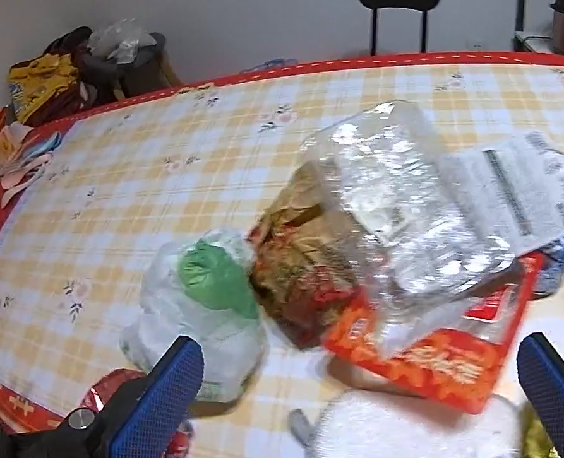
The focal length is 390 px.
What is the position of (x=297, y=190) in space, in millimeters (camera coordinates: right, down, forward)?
(14, -36, 359)

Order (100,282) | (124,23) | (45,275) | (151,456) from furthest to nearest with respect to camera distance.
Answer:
1. (124,23)
2. (45,275)
3. (100,282)
4. (151,456)

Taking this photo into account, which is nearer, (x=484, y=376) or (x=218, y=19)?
(x=484, y=376)

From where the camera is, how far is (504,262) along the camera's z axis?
9.96 inches

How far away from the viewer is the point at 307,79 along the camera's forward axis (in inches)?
24.56

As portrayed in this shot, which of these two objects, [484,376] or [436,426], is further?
[436,426]

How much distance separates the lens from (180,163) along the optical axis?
0.56 metres

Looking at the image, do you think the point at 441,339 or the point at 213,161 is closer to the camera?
the point at 441,339

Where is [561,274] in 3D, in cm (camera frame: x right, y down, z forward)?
(23.3, 4.0, 26.5)

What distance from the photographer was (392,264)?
0.916 ft

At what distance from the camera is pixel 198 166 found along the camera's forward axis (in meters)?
0.54

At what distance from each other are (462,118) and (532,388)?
17.55 inches

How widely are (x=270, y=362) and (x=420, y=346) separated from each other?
0.14m

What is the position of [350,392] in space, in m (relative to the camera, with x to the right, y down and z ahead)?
(0.049, 0.127, 0.281)

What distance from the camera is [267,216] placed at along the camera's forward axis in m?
0.36

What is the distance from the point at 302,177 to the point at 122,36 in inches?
44.40

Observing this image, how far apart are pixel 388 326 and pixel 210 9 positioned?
137.7 centimetres

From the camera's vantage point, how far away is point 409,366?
23.4cm

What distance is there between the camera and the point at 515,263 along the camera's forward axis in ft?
0.82

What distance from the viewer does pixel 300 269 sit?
28.8 cm

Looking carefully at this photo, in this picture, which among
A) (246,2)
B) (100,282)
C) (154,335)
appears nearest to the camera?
(154,335)

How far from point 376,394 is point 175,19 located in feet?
4.81

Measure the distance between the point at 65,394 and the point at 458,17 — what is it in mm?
1556
